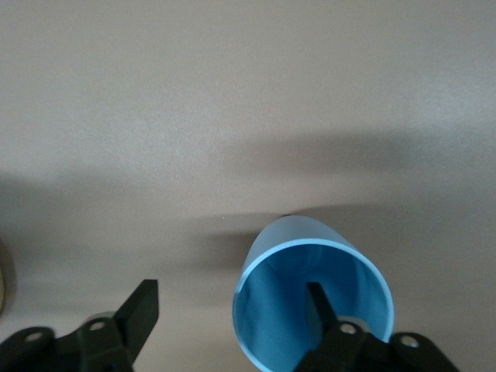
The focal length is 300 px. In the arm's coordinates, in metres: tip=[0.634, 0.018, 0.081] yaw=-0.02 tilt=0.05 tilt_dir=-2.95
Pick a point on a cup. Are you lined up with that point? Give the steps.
Cup: at (275, 302)
Where the gripper would land: (243, 253)
Gap right in the image ~ 0.025 m
Gap up in the image ~ -0.019 m
Image right, in the arm's axes = (cos(yaw), sin(yaw)) = (cos(-0.02), sin(-0.02)) = (1.000, -0.020)
Image up, in the arm's axes = (-sin(yaw), cos(yaw)) = (0.020, 1.000)
Move = gap right * image right + gap up * image up = 0.025 * (1.000, -0.020) + (-0.019) * (0.020, 1.000) = (0.025, -0.019) m
Goal = tip + move = (0.634, 0.018) + (0.025, -0.019) = (0.659, -0.001) m
Distance to move = sqrt(0.025**2 + (-0.019)**2) = 0.031 m
Lined up (within 0.02 m)? 0.031 >= 0.02, so no
